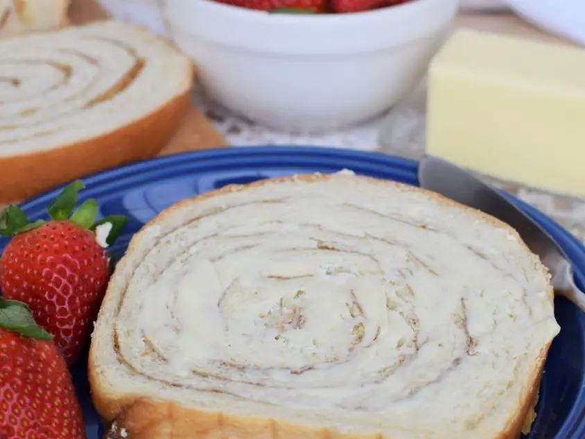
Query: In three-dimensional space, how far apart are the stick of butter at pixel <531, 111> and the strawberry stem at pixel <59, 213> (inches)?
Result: around 6.2 in
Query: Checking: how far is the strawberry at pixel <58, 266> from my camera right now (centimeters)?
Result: around 31.6 cm
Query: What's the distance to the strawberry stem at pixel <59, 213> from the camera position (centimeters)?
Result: around 33.3 cm
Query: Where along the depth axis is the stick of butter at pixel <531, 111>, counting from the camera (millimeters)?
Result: around 393 mm
